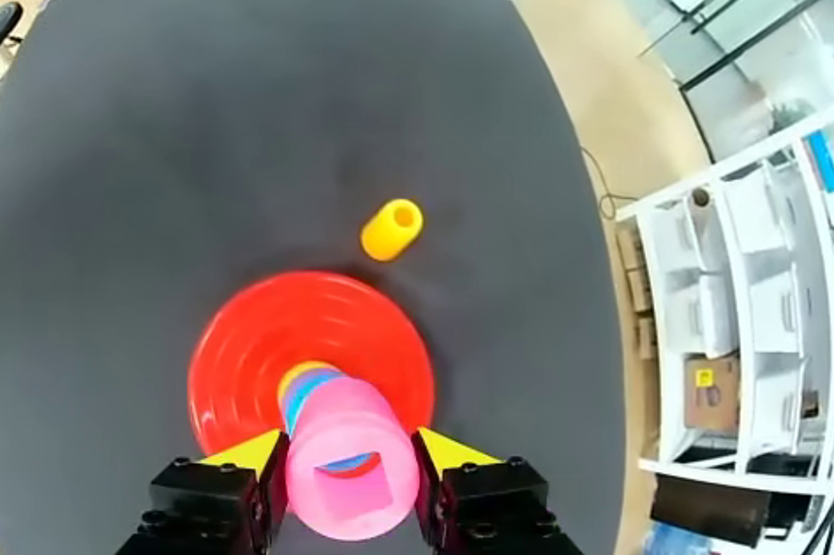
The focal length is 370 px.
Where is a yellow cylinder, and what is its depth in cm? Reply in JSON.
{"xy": [394, 228], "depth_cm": 23.3}
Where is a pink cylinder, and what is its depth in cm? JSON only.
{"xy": [371, 488], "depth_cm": 8.3}
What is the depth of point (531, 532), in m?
0.060
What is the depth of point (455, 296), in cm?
29.4
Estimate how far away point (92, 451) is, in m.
0.214
